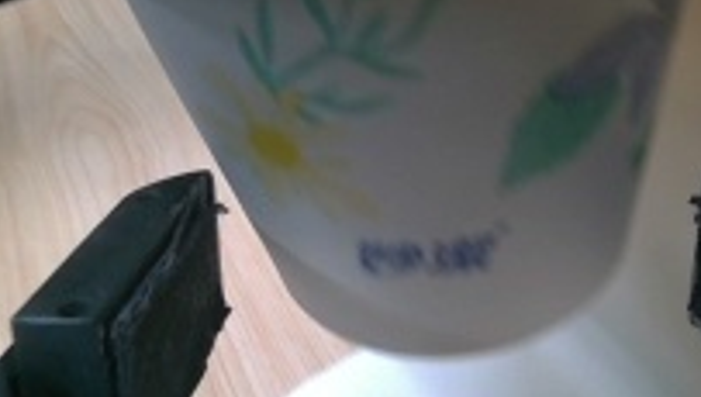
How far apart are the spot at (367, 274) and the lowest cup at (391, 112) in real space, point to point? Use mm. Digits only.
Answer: 24
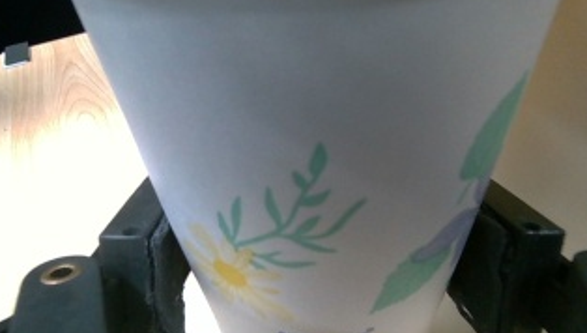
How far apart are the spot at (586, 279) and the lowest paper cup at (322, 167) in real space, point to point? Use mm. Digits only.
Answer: 47
